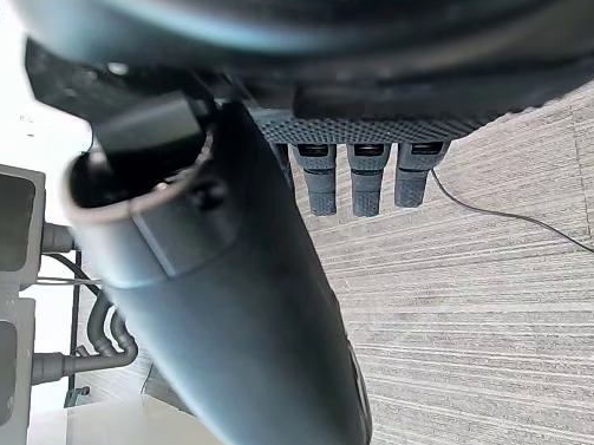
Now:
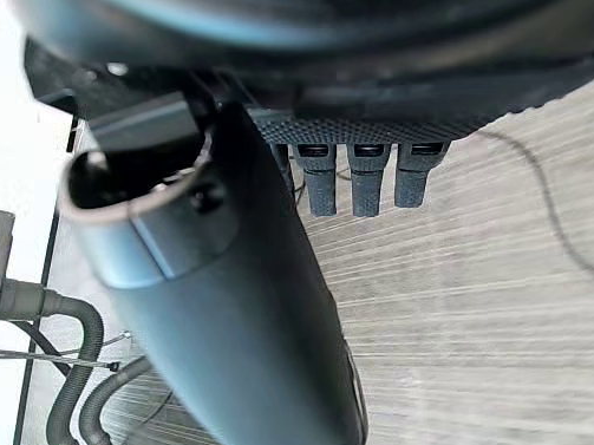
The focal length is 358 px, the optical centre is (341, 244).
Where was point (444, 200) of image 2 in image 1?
hidden
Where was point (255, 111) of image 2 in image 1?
on the gripper
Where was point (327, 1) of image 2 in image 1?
on the gripper
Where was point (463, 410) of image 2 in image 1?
[383, 303]
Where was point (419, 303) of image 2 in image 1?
[357, 228]
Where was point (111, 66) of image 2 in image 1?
on the gripper
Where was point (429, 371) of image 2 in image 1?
[362, 278]
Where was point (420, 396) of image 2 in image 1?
[357, 297]
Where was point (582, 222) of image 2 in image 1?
[462, 153]
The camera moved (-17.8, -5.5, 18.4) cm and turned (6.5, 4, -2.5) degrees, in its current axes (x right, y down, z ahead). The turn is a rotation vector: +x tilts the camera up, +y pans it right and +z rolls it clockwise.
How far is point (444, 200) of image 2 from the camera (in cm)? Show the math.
Match in image 1: hidden, so can't triangulate
Depth ≈ 70.8 cm
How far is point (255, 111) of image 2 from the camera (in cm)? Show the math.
Match in image 1: it moves with the camera, so can't triangulate
Depth ≈ 6.4 cm
